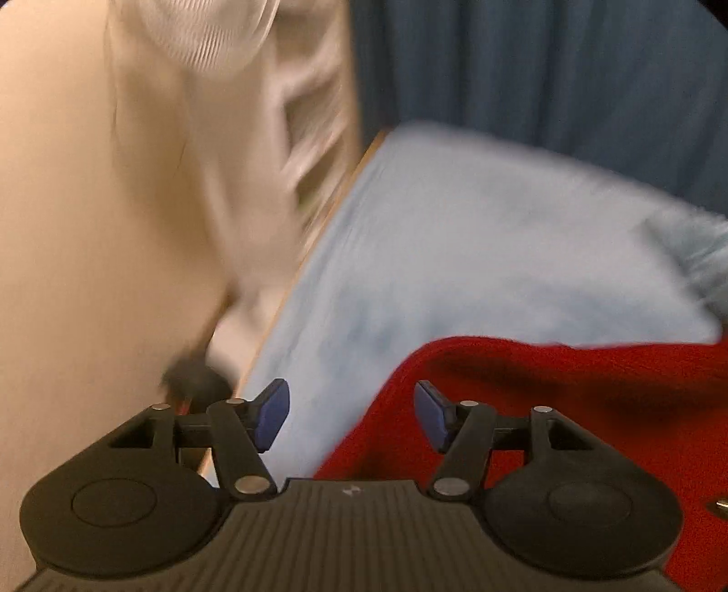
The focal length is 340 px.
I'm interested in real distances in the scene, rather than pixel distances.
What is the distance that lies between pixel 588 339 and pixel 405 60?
3.145 feet

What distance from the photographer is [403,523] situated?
0.050 meters

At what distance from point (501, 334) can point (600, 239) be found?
48.5 cm

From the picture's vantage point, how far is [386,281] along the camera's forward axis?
1.868ft

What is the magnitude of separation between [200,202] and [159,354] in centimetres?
43.2

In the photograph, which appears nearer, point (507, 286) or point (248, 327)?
point (507, 286)

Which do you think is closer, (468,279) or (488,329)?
(488,329)

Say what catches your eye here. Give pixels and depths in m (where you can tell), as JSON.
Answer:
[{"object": "light blue bed cover", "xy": [455, 237], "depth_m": 0.663}, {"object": "red knitted garment", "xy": [546, 401]}]

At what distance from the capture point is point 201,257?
0.917 meters

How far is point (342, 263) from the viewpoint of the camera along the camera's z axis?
599 millimetres

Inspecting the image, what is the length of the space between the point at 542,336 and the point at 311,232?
28.85 inches

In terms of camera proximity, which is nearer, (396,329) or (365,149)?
(396,329)

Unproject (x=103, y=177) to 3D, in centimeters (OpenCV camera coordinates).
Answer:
(-50.6, -25.5, 51.1)

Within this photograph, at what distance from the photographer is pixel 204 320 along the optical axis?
985 mm

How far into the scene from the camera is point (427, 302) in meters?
0.537

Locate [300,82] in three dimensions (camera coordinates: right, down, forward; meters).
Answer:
(-0.138, -0.567, 0.730)

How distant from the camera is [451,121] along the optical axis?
100.0 centimetres

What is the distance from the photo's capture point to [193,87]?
1.599 ft
